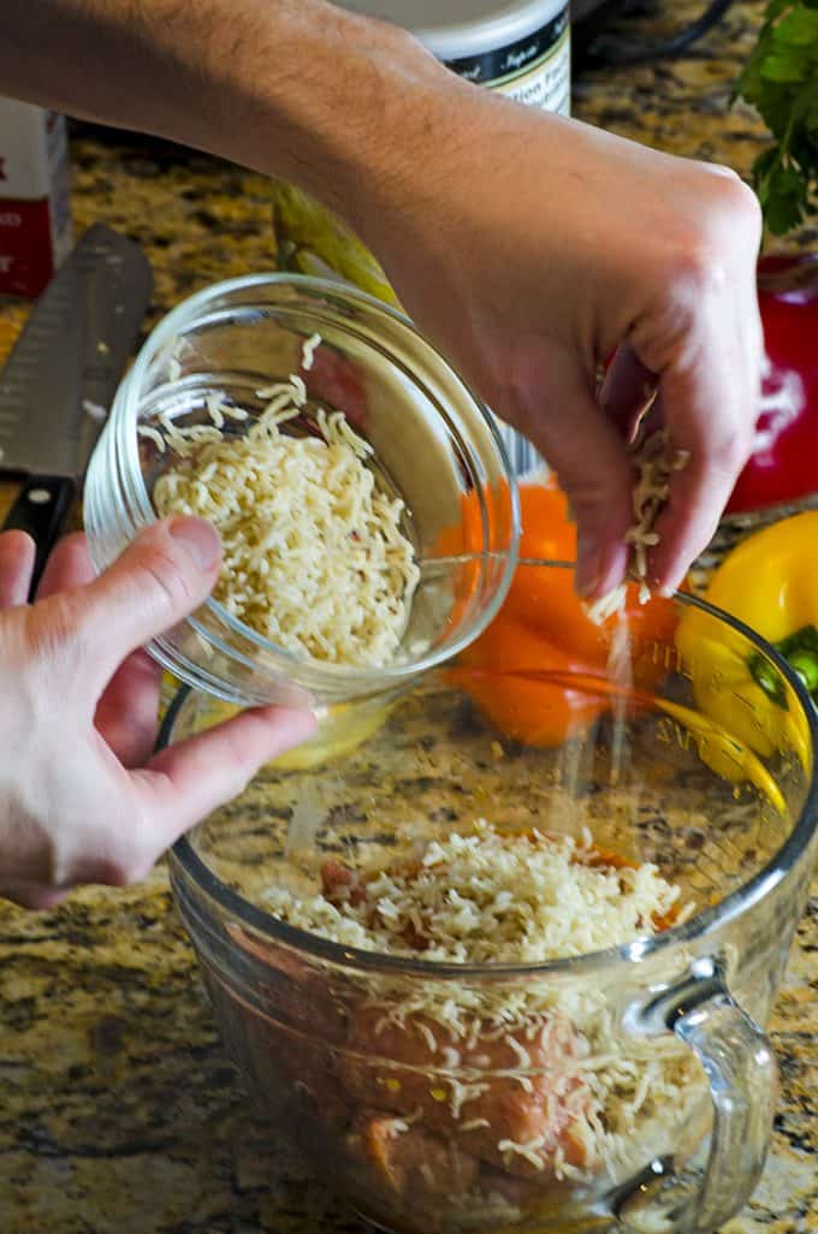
The width across the orange bell pepper near column 555, row 635 works out to 8.5 cm.
The orange bell pepper near column 555, row 635 is at a depth of 87.0 cm.
